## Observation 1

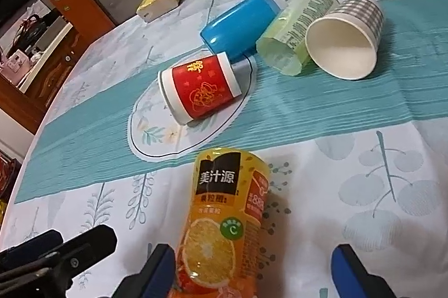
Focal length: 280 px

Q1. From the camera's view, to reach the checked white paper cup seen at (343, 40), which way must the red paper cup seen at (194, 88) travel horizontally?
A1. right

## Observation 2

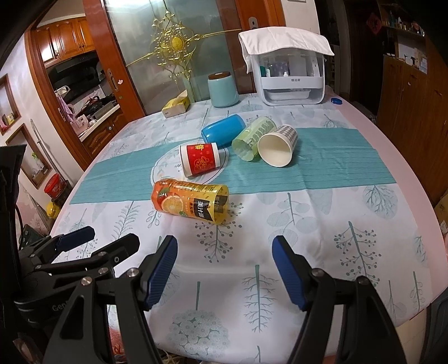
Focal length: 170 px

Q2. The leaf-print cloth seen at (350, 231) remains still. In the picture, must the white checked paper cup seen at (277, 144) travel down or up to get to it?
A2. down

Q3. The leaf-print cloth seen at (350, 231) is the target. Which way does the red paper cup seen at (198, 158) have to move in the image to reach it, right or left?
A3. right

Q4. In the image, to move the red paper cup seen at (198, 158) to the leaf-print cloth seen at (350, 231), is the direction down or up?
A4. down

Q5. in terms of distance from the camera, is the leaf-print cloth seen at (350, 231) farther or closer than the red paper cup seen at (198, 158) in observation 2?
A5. closer

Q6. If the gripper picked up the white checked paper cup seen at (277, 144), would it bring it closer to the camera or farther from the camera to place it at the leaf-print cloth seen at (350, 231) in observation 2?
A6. closer

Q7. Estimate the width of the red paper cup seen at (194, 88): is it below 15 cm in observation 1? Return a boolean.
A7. true

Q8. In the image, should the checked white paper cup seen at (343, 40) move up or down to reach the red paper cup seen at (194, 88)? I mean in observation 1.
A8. down

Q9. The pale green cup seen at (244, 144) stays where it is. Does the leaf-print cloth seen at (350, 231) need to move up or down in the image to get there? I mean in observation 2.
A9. up

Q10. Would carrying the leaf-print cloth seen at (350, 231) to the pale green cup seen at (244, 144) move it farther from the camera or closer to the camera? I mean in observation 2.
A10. farther

